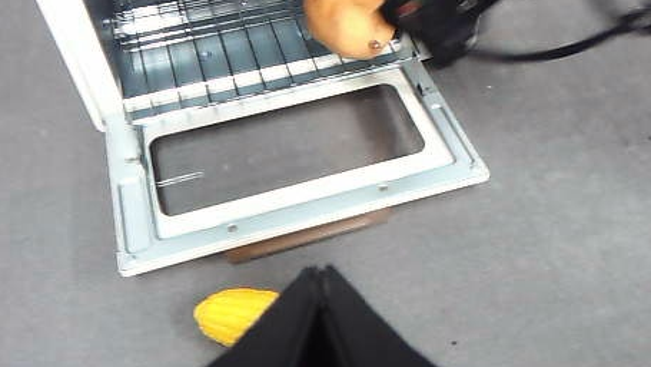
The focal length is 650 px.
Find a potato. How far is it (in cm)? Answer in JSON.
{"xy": [344, 0], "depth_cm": 49.3}
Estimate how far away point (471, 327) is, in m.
0.48
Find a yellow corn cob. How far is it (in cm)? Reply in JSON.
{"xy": [229, 311], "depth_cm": 45.6}
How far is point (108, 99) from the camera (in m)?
0.55
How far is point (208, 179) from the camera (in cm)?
56.9
